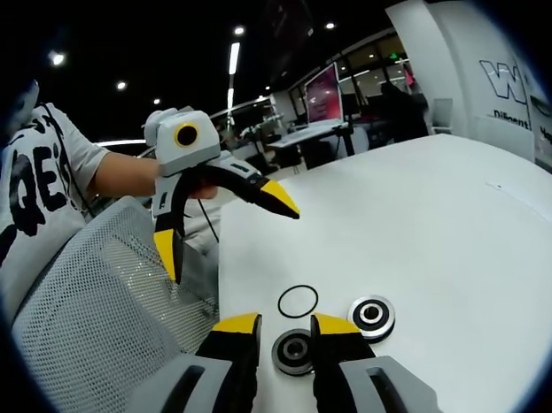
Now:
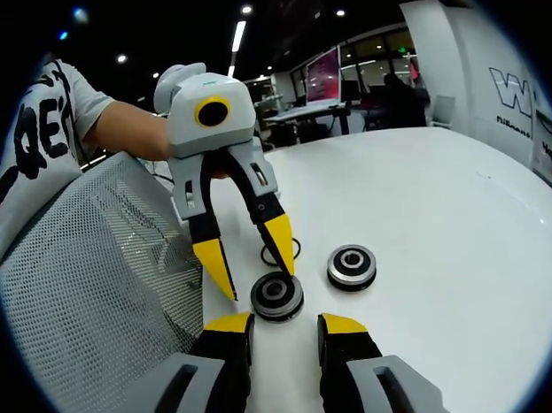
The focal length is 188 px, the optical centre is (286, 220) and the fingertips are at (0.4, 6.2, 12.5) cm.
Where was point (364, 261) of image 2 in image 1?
[383, 313]
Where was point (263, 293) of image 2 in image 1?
[284, 352]
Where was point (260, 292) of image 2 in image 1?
[282, 350]
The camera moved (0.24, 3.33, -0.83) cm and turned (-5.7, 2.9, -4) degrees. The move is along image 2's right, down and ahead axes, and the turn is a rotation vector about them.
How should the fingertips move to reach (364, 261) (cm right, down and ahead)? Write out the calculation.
In image 1: (383, 313)
Lens distortion: too large to triangulate
Depth by eye: about 14.4 cm
Right of the camera: about 6.5 cm
Down from the camera: about 3.4 cm
From the fingertips = (right, down, depth) - fingertips = (6.5, 3.4, 14.4) - (0.4, 6.2, 12.5) = (6.1, -2.8, 1.9) cm
If I closed now, would that point be between the fingertips? no
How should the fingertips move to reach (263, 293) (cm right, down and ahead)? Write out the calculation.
In image 1: (284, 352)
Lens distortion: too large to triangulate
Depth by eye: about 13.9 cm
Right of the camera: about -1.8 cm
Down from the camera: about 5.7 cm
From the fingertips = (right, down, depth) - fingertips = (-1.8, 5.7, 13.9) - (0.4, 6.2, 12.5) = (-2.2, -0.5, 1.4) cm
If I closed now, would that point be between the fingertips? maybe
